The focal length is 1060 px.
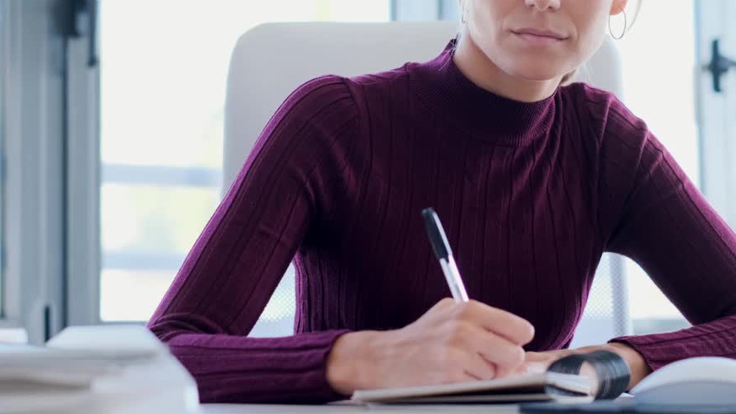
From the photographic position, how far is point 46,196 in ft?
8.55

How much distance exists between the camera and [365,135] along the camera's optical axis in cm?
131

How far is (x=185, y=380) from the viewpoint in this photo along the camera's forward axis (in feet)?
1.63

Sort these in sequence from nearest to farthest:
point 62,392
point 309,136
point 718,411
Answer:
point 62,392
point 718,411
point 309,136

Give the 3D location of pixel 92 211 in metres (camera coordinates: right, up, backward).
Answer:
(-0.69, -0.01, -2.65)

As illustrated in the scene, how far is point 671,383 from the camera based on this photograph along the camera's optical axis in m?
0.70

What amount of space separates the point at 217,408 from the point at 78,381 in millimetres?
346

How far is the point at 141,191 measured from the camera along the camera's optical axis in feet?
8.90

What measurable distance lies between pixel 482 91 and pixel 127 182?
5.10 feet

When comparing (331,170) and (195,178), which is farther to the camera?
(195,178)

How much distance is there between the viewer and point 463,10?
4.55 ft

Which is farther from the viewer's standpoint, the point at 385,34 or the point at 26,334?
the point at 385,34

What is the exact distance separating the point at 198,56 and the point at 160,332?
5.78 feet

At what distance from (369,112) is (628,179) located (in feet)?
1.17

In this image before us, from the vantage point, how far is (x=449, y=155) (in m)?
1.34

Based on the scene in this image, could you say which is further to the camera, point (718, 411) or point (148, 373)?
point (718, 411)

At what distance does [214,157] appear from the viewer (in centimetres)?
275

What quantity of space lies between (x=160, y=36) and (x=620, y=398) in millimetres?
2109

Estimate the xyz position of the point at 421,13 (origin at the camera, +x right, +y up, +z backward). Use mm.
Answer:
(143, 519, -2845)

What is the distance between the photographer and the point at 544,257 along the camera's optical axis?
4.41ft

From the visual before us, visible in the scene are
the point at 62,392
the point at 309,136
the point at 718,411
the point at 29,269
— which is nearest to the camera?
the point at 62,392

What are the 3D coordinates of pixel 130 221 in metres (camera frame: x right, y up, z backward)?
(-0.60, -0.04, -2.70)

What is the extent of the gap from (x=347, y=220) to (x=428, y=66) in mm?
244
